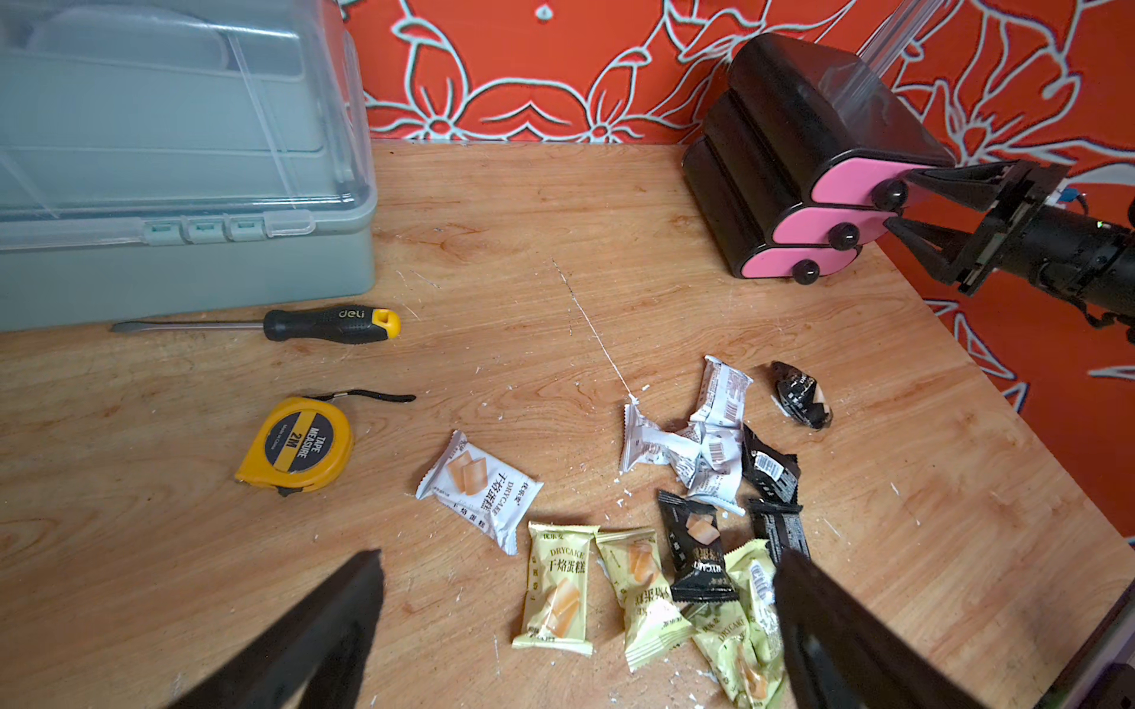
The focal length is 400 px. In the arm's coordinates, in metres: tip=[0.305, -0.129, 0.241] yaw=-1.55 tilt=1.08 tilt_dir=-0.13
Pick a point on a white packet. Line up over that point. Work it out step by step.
White packet: pixel (478, 488)
Spot straight below the gripper: (486, 605)
Gap right in the image ≈ -0.015 m
Gap up in the image ≈ 0.068 m
Image right, in the arm's axes = (cos(yaw), sin(yaw)) = (cos(-1.55), sin(-1.55)) = (0.021, -1.000)
Image up, in the arm's axes = (-sin(yaw), cos(yaw)) = (1.000, 0.021)
Move = gap right × image right + gap up × image up = -0.015 × (0.021, -1.000) + 0.068 × (1.000, 0.021) = (0.068, 0.016) m
Target = tip + move = (0.305, -0.129) + (0.068, 0.016) = (0.373, -0.113) m
Length of the move = √(0.068² + 0.016²) = 0.070 m
Already lined up (within 0.02 m)? 0.070 ≥ 0.02, so no
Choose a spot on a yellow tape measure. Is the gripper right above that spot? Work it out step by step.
Yellow tape measure: pixel (297, 445)
Spot straight below the gripper: (486, 605)
Gap right in the image ≈ -0.141 m
Gap up in the image ≈ 0.088 m
Image right, in the arm's axes = (cos(yaw), sin(yaw)) = (cos(-1.55), sin(-1.55)) = (0.021, -1.000)
Image up, in the arm's axes = (-sin(yaw), cos(yaw)) = (1.000, 0.021)
Move = gap right × image right + gap up × image up = -0.141 × (0.021, -1.000) + 0.088 × (1.000, 0.021) = (0.085, 0.143) m
Target = tip + move = (0.305, -0.129) + (0.085, 0.143) = (0.390, 0.014) m
Length of the move = √(0.085² + 0.143²) = 0.166 m
Lined up (within 0.02 m)? 0.166 ≥ 0.02, so no
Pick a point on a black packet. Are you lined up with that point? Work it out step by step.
Black packet: pixel (798, 396)
Spot straight below the gripper: (486, 605)
Gap right in the image ≈ 0.305 m
Gap up in the image ≈ 0.177 m
Image right, in the arm's axes = (cos(yaw), sin(yaw)) = (cos(-1.55), sin(-1.55)) = (0.021, -1.000)
Image up, in the arm's axes = (-sin(yaw), cos(yaw)) = (1.000, 0.021)
Move = gap right × image right + gap up × image up = 0.305 × (0.021, -1.000) + 0.177 × (1.000, 0.021) = (0.183, -0.301) m
Target = tip + move = (0.305, -0.129) + (0.183, -0.301) = (0.488, -0.430) m
Length of the move = √(0.183² + (-0.301)²) = 0.352 m
Lined up (within 0.02 m)? 0.352 ≥ 0.02, so no
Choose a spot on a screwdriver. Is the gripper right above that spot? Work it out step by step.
Screwdriver: pixel (331, 324)
Spot straight below the gripper: (486, 605)
Gap right in the image ≈ -0.146 m
Gap up in the image ≈ 0.180 m
Image right, in the arm's axes = (cos(yaw), sin(yaw)) = (cos(-1.55), sin(-1.55)) = (0.021, -1.000)
Image up, in the arm's axes = (-sin(yaw), cos(yaw)) = (1.000, 0.021)
Move = gap right × image right + gap up × image up = -0.146 × (0.021, -1.000) + 0.180 × (1.000, 0.021) = (0.177, 0.150) m
Target = tip + move = (0.305, -0.129) + (0.177, 0.150) = (0.482, 0.021) m
Length of the move = √(0.177² + 0.150²) = 0.232 m
Lined up (within 0.02 m)? 0.232 ≥ 0.02, so no
